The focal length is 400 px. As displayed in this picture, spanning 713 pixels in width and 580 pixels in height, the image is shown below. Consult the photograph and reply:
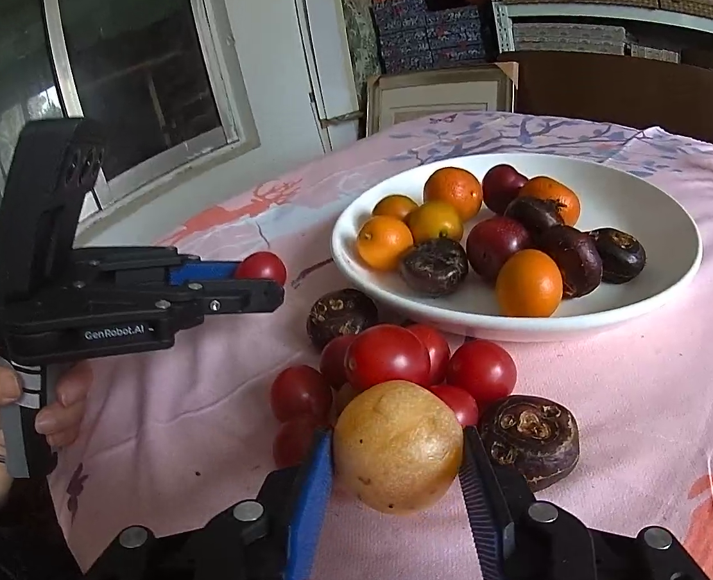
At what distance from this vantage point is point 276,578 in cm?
5.8

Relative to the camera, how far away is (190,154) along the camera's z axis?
132.0cm

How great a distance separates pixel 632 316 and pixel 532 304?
49 millimetres

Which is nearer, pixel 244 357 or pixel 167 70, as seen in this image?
pixel 244 357

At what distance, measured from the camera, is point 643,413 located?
0.436 ft

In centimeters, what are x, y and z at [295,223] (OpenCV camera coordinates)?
(-6.4, -7.0, 40.6)

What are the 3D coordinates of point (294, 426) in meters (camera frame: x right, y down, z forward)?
(-0.026, 0.054, 0.151)

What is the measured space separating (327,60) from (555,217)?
1570 mm

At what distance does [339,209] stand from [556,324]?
0.295m

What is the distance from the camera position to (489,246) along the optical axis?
0.700 feet

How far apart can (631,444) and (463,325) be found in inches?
3.57

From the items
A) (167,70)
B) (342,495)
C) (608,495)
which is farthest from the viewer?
(167,70)

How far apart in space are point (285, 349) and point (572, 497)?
17.4 centimetres

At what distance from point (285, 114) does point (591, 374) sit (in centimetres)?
152.8

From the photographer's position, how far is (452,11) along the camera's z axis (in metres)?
1.252

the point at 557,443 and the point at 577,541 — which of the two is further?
the point at 557,443

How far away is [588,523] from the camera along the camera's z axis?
0.103m

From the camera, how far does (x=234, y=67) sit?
1268 millimetres

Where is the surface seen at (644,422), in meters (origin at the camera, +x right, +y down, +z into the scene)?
(0.123, 0.054, 0.129)

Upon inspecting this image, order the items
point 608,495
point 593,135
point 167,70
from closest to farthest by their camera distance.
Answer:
1. point 608,495
2. point 593,135
3. point 167,70

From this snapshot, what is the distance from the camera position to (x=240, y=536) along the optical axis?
6.5 centimetres

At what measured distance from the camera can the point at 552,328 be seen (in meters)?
0.150

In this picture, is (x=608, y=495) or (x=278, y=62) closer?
(x=608, y=495)
